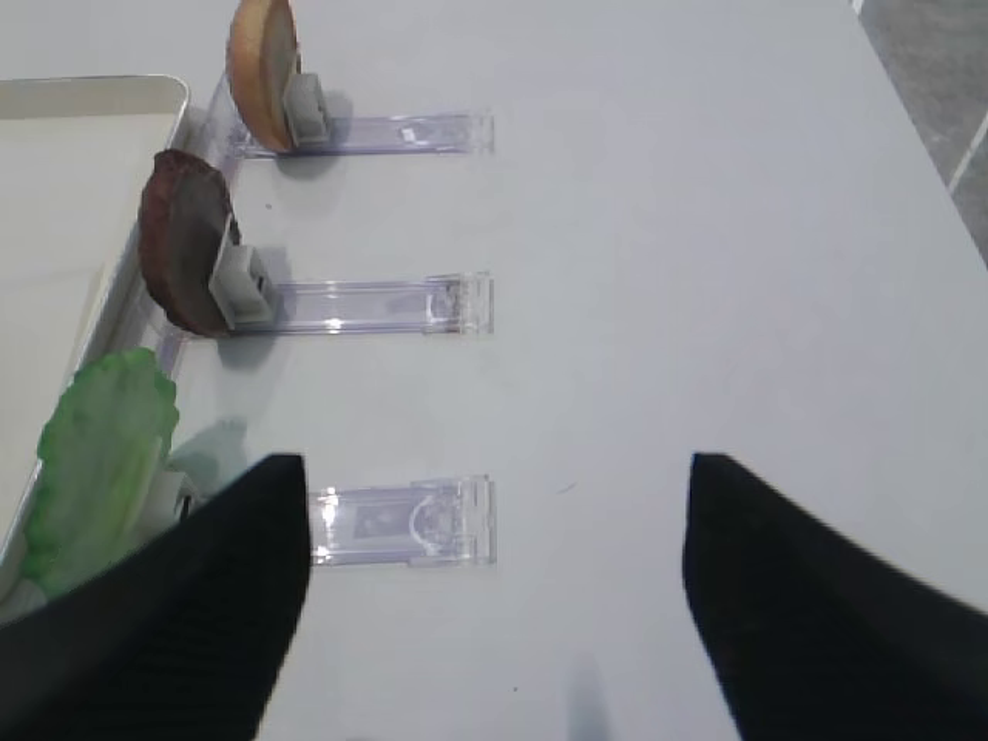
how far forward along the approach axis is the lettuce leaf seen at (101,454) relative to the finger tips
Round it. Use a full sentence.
In the gripper's forward direction, the gap from the tips to the lettuce leaf seen at (101,454) measures 6 in.
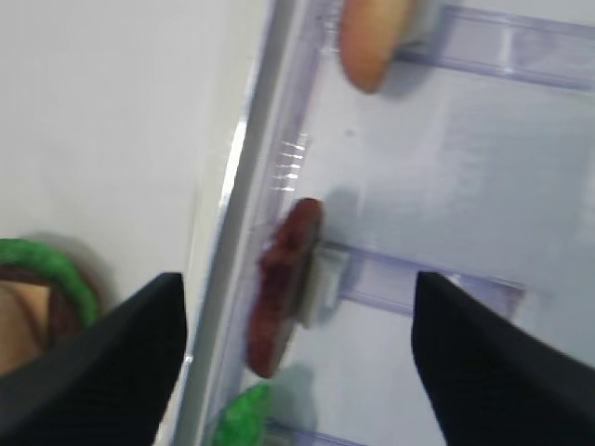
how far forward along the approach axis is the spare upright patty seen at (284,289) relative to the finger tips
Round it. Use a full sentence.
In the gripper's forward direction, the gap from the tips to the spare upright patty seen at (284,289) measures 3 in.
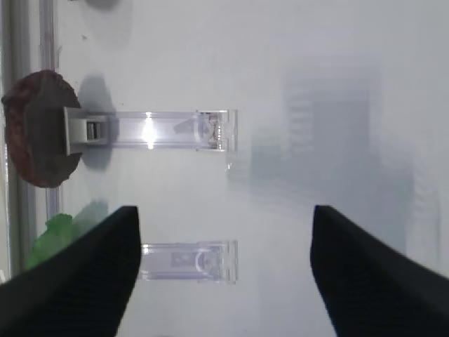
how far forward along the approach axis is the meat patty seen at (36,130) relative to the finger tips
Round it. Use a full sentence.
In the gripper's forward direction, the gap from the tips to the meat patty seen at (36,130) measures 5 in.
